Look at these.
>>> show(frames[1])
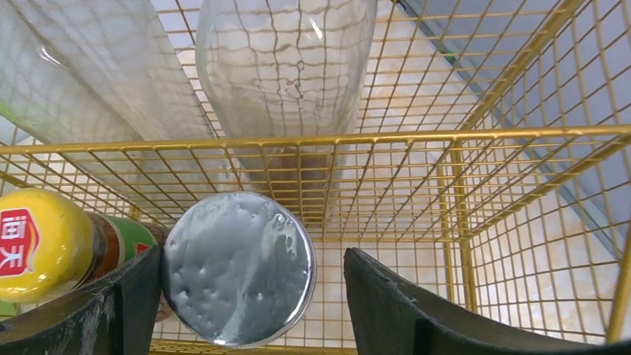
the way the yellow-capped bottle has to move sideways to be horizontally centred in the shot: right.
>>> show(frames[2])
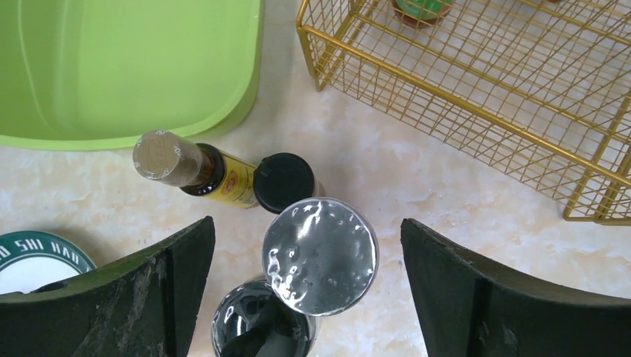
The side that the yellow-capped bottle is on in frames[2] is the left.
